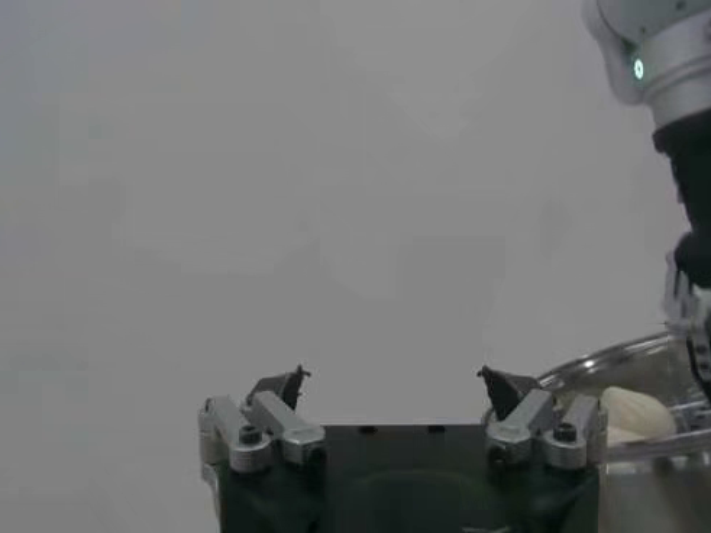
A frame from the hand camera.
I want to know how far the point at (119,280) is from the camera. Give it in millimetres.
Its depth is about 659 mm.
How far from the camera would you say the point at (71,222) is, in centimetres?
Its depth is about 66.2 cm.
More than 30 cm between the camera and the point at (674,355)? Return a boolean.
true
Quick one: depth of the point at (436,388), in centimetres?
65.8 cm, roughly.
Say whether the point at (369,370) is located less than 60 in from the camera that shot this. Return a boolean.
true
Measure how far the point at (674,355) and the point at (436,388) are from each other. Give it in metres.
0.297 m or so.
